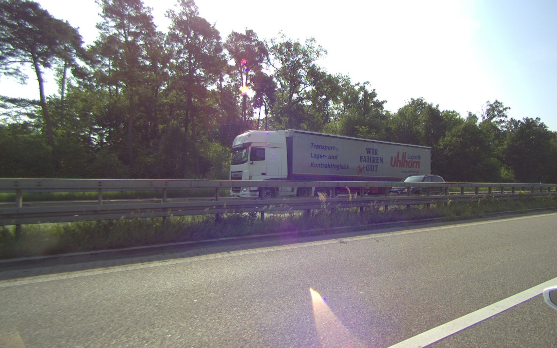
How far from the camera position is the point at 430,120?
64.3m

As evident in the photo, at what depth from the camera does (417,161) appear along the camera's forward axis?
2265 centimetres

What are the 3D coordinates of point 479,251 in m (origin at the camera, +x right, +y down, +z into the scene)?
(4.11, 1.49, 5.89)

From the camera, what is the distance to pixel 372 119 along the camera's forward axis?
53.3 meters

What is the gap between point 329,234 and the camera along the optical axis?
7397 millimetres

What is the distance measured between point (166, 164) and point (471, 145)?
64606mm

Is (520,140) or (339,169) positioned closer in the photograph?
(339,169)

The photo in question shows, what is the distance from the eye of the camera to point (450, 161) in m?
58.1

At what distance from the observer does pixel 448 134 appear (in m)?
57.1

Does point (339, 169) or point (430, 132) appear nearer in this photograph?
point (339, 169)

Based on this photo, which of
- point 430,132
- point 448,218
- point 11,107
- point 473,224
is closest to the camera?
point 473,224

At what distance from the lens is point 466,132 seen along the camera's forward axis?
56.5 metres

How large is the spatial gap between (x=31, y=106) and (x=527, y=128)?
98.3 meters

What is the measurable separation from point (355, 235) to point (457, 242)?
7.62 ft

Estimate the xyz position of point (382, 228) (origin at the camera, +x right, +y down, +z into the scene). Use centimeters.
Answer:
(301, 148, 846)

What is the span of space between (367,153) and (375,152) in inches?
32.9

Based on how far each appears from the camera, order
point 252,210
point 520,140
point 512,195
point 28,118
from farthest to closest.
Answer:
point 520,140 > point 28,118 > point 512,195 > point 252,210

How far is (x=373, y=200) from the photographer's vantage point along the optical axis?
10047 millimetres

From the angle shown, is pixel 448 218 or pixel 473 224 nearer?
pixel 473 224

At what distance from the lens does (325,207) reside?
9.93m

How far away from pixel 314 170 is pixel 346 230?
924 centimetres

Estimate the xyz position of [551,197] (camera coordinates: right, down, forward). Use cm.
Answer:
(1669, 128, 1757)

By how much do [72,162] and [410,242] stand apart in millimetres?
32840
